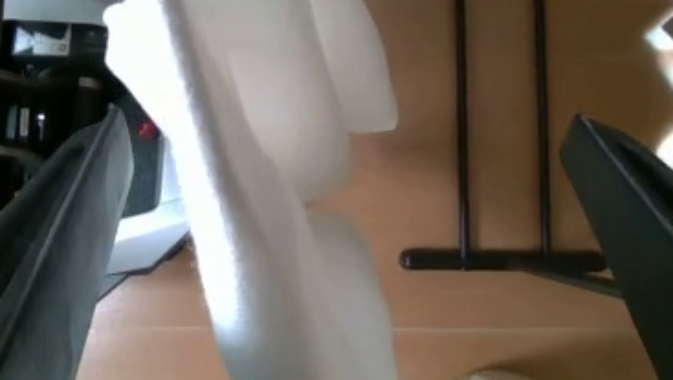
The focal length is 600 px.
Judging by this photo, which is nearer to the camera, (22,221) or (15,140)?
(22,221)

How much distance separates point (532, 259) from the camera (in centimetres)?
113.1

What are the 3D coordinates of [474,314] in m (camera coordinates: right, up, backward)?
(0.258, -0.236, -1.139)

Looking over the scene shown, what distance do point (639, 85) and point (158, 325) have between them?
1.028m

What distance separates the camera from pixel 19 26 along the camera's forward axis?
958 millimetres

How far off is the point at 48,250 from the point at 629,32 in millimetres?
1242

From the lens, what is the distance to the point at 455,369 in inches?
44.80

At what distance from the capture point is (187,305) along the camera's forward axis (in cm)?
113.0

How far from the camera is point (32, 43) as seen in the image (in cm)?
96.6

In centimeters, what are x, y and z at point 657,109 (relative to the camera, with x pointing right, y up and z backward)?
(60.5, 15.3, -113.3)

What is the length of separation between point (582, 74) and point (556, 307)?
1.459ft

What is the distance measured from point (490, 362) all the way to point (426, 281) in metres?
0.191

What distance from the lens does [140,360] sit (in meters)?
1.129

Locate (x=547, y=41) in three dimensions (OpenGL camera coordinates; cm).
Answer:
(40.4, 28.6, -114.0)

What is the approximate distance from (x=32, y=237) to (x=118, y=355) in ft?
3.738

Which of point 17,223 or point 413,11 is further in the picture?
point 413,11

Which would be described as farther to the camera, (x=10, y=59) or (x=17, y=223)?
(x=10, y=59)

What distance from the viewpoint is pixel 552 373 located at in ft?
3.719

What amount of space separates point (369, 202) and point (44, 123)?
608 mm

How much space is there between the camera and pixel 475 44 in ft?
3.745

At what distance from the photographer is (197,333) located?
3.706 feet
